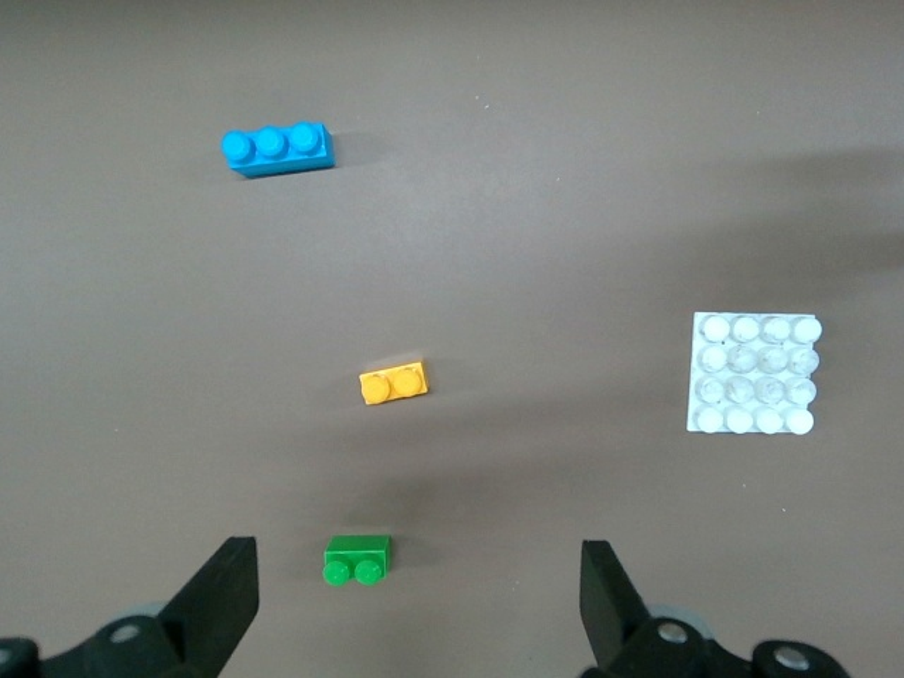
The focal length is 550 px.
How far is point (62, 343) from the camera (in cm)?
57.2
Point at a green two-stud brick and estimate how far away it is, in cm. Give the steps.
Position in the image: (356, 557)
Edges: (324, 560), (389, 560)
Size in the image = 389 - 324 = 65 px
Physical size ~ 6.7 cm
Depth = focal length * physical size / size in the image = 550 * 6.7 / 65 = 56.7 cm
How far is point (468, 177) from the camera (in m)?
0.556
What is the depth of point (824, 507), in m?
0.598
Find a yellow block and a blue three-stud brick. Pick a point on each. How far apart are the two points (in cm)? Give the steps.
Yellow block: pixel (384, 384), depth ~ 53.6 cm
Blue three-stud brick: pixel (269, 151), depth ~ 50.5 cm
Gap across the image ~ 24.2 cm
Depth gap = 53.6 - 50.5 = 3.1 cm
Distance = sqrt(gap across the image**2 + depth gap**2) = sqrt(24.2**2 + 3.1**2) = 24.4 cm
